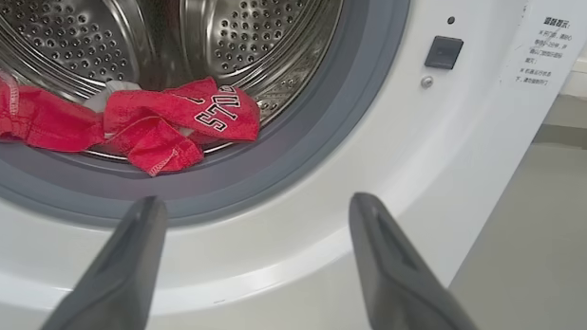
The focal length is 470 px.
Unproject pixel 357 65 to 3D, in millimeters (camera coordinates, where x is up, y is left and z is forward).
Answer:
(67, -43, 313)

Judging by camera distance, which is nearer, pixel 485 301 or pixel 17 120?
pixel 17 120

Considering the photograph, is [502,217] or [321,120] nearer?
[321,120]

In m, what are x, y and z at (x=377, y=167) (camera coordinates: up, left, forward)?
(-0.002, -0.065, 0.370)

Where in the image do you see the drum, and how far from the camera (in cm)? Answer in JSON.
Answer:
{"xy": [159, 5], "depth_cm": 53.5}

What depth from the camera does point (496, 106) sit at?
0.339m

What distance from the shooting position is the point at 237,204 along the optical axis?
0.359 metres

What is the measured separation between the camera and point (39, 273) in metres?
0.353

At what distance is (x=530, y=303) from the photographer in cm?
84.4

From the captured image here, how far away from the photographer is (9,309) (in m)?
0.345

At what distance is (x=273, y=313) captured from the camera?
0.421 meters

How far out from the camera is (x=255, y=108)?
395mm

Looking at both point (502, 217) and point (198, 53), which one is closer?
point (198, 53)

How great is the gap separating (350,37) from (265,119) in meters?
0.110

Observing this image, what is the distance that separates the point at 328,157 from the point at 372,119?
1.75 inches

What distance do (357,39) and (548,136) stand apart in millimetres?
1320

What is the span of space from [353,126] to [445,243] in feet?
0.485

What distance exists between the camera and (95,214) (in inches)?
13.33
